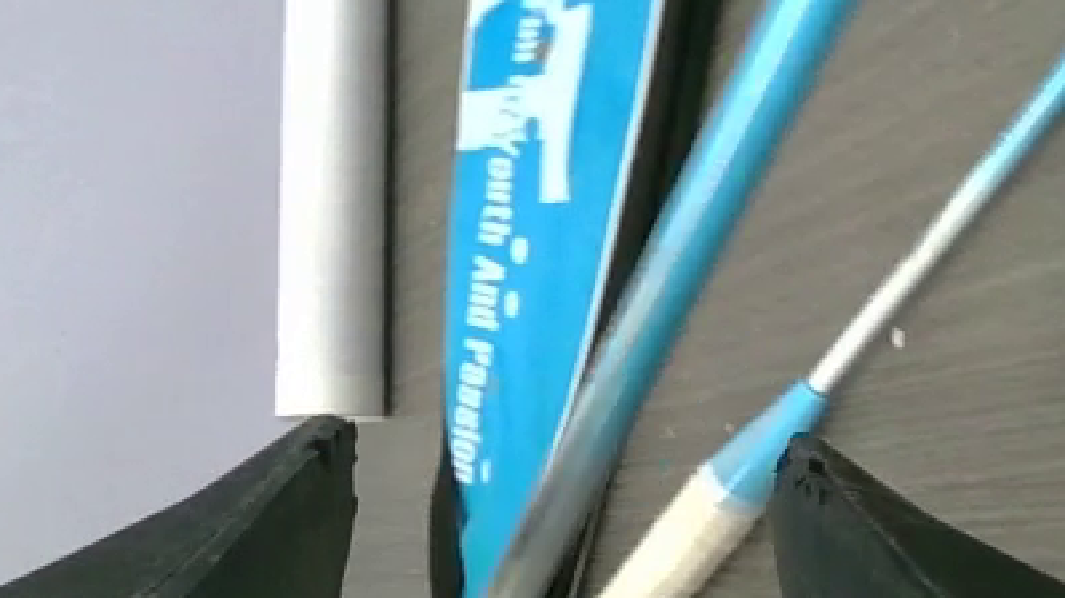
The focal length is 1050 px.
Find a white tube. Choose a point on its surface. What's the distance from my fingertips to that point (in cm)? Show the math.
Where the fingertips would meet: pixel (558, 456), depth ~ 14.9 cm
White tube: pixel (334, 332), depth ~ 62.7 cm
Ahead = object depth - fingertip depth = 62.7 - 14.9 = 47.8 cm
Right of the fingertips ~ -14.3 cm
Down from the fingertips ~ -1.6 cm
Total distance = sqrt(ahead**2 + right**2 + down**2) = sqrt(47.8**2 + (-14.3)**2 + (-1.6)**2) = 49.9 cm
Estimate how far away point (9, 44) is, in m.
0.797
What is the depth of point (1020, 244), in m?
0.259
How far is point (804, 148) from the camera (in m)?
0.330
